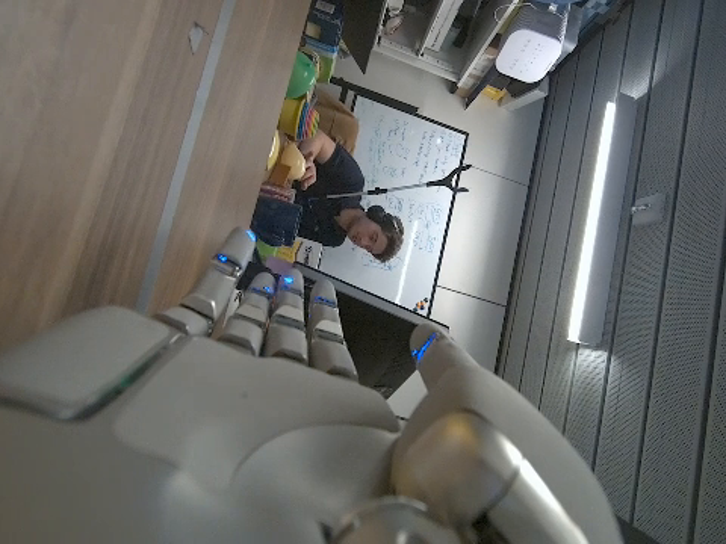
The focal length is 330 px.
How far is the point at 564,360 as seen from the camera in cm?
183.4

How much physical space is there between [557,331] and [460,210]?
0.93 metres

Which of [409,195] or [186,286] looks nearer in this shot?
[186,286]

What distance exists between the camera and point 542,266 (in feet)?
7.14

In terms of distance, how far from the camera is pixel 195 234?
30.6 cm

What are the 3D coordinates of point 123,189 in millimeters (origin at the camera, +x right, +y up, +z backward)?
(-133, 42, -184)

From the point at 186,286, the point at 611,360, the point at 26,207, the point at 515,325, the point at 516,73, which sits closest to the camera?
the point at 26,207

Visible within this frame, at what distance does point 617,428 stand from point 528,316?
810 millimetres

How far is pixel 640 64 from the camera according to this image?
5.974 ft

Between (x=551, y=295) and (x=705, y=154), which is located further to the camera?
(x=551, y=295)

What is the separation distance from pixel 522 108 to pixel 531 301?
1.26 metres

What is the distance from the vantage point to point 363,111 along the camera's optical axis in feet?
6.53

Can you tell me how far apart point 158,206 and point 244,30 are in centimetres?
17.5

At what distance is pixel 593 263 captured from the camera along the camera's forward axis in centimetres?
167.5

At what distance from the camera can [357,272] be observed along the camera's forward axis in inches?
80.51

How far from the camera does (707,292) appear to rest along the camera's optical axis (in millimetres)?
1292

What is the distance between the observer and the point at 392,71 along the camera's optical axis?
87.59 inches

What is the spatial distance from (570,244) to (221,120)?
2.15 m

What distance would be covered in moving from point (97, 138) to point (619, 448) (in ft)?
6.36

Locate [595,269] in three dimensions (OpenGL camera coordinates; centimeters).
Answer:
(114.0, 0.8, -167.4)

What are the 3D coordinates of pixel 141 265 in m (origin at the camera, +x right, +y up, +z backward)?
(-0.150, 0.004, -0.223)

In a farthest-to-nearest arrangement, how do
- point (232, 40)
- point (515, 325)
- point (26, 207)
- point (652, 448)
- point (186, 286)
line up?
point (515, 325) > point (652, 448) > point (186, 286) > point (232, 40) > point (26, 207)

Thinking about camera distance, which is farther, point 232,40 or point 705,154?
point 705,154
